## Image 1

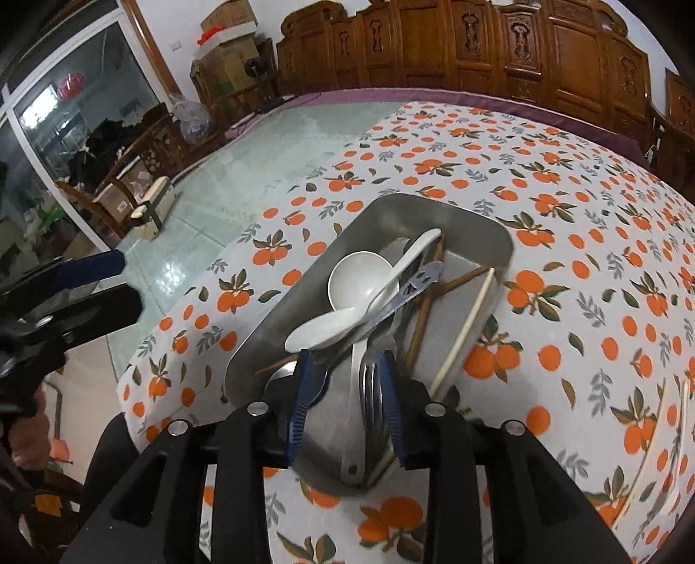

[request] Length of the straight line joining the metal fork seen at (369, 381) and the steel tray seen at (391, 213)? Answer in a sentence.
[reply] The Euclidean distance from the metal fork seen at (369, 381) to the steel tray seen at (391, 213) measures 145 millimetres.
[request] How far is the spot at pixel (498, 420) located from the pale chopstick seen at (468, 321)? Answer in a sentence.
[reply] The straight-line distance between the spot at pixel (498, 420) and the pale chopstick seen at (468, 321) is 77 millimetres.
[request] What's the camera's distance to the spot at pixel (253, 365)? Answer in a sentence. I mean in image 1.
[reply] In camera coordinates, the spot at pixel (253, 365) has a depth of 177 millimetres.
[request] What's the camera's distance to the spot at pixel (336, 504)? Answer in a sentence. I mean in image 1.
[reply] Relative to the camera, the spot at pixel (336, 504) sits at a depth of 139 millimetres.
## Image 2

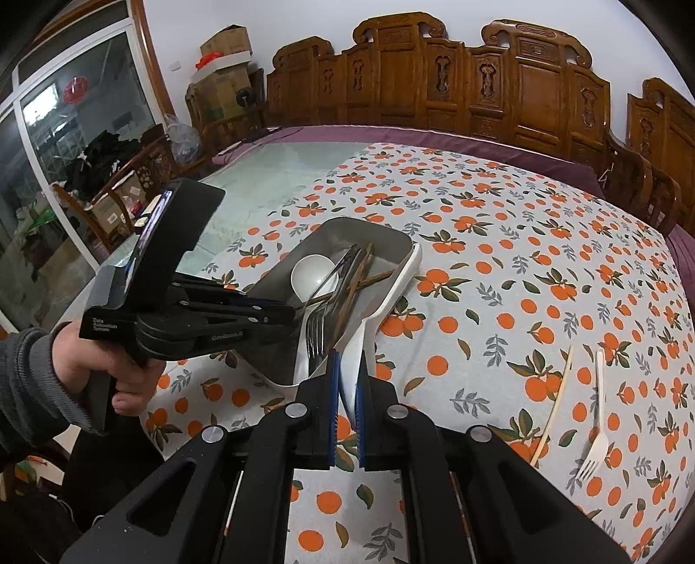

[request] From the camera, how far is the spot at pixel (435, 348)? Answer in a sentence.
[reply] In this image, the depth of the spot at pixel (435, 348) is roughly 249 millimetres.
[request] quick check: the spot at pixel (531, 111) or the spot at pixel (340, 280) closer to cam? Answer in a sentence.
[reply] Of the spot at pixel (531, 111) and the spot at pixel (340, 280), the shallower in depth is the spot at pixel (340, 280).
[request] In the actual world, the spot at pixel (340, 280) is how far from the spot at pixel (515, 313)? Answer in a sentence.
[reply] The actual distance between the spot at pixel (340, 280) and the spot at pixel (515, 313) is close to 205 millimetres.
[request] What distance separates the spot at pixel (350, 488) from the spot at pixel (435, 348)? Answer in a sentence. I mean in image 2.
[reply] The direct distance between the spot at pixel (350, 488) and the spot at pixel (435, 348) works out to 152 millimetres.
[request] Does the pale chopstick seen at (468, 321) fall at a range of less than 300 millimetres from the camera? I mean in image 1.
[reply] Yes.
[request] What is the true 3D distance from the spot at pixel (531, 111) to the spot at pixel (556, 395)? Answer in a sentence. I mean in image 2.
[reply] The real-world distance between the spot at pixel (531, 111) and the spot at pixel (556, 395) is approximately 1192 millimetres.
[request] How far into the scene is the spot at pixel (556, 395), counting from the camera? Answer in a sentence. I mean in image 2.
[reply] The range from the camera to the spot at pixel (556, 395) is 184 millimetres.
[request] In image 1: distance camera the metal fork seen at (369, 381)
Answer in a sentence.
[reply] The camera depth at the metal fork seen at (369, 381) is 159 millimetres.
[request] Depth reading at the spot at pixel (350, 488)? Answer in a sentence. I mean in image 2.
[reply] The camera depth at the spot at pixel (350, 488) is 176 millimetres.
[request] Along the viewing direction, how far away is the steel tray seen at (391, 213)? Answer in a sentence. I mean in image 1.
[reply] The steel tray seen at (391, 213) has a depth from the camera of 227 millimetres.
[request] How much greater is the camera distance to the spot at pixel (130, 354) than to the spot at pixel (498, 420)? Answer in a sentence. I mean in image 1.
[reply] The spot at pixel (130, 354) is farther from the camera than the spot at pixel (498, 420) by 138 millimetres.
